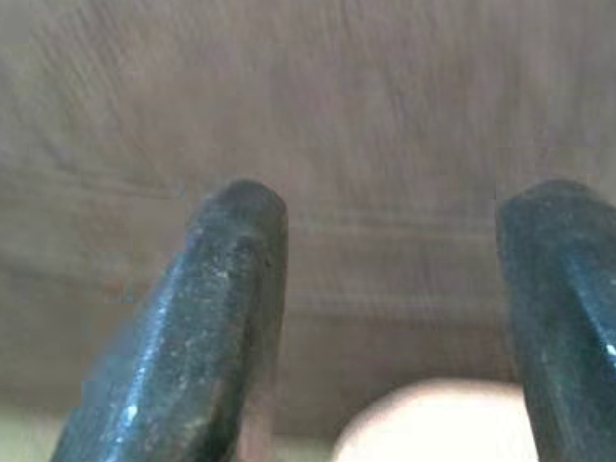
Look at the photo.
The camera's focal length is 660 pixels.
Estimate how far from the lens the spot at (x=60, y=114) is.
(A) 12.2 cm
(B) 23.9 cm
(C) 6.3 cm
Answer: (B) 23.9 cm
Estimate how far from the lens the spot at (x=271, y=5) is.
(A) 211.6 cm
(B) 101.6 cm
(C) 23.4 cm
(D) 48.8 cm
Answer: (C) 23.4 cm
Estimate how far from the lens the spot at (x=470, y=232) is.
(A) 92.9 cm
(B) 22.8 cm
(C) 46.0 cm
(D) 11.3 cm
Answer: (B) 22.8 cm
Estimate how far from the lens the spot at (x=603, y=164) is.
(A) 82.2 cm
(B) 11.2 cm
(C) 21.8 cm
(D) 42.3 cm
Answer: (C) 21.8 cm
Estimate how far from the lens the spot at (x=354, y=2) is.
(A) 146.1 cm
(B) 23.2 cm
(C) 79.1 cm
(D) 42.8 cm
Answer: (B) 23.2 cm
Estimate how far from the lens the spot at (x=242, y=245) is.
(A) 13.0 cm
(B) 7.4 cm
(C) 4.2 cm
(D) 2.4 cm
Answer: (B) 7.4 cm
